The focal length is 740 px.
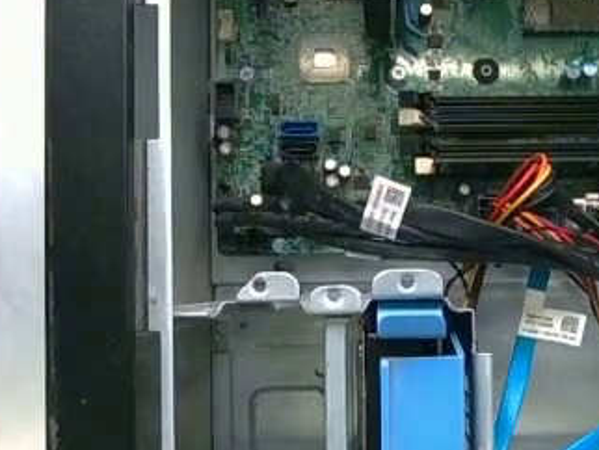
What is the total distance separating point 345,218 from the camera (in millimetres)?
260

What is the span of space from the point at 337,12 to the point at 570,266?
15.5cm

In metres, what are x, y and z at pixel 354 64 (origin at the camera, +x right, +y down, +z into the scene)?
(0.025, -0.071, 0.330)

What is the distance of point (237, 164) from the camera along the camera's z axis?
0.330 m

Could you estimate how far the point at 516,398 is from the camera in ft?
0.888

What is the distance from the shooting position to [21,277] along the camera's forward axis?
35.7 centimetres

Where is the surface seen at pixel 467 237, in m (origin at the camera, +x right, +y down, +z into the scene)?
(0.058, 0.004, 0.248)

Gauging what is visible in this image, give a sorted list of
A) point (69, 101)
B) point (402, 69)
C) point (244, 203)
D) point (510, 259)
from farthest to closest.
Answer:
point (402, 69)
point (244, 203)
point (510, 259)
point (69, 101)

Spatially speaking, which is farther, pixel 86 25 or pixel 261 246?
pixel 261 246

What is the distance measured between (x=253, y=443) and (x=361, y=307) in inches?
6.92

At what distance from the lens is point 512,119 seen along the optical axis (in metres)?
0.314

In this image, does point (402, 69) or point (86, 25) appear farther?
point (402, 69)

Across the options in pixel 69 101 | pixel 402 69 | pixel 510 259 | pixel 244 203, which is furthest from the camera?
pixel 402 69

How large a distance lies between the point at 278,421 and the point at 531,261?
0.142m

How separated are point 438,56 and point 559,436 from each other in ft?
0.594

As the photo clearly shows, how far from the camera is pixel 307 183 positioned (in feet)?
0.882

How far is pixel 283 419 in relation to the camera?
1.095 feet

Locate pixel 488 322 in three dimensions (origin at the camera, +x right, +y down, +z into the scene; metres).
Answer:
(0.086, 0.044, 0.327)

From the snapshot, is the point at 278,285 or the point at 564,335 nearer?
the point at 278,285

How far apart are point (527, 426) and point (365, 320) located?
0.180 meters

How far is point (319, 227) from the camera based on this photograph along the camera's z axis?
0.873 feet

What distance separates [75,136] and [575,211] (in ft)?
0.595

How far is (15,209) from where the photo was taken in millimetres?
360
